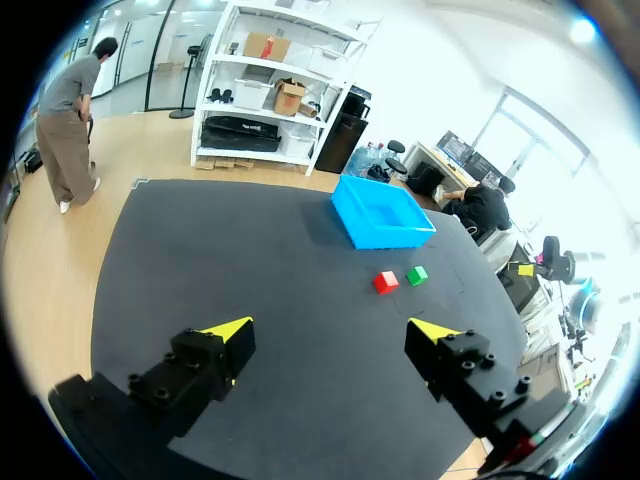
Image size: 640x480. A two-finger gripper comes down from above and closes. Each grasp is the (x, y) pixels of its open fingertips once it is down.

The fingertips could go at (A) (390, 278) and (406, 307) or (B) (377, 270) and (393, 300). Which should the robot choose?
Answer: B

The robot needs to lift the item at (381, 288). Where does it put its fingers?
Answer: [[376, 272], [390, 298]]

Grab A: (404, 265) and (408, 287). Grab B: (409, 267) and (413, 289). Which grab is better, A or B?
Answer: B

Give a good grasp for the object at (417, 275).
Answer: [[406, 266], [422, 290]]

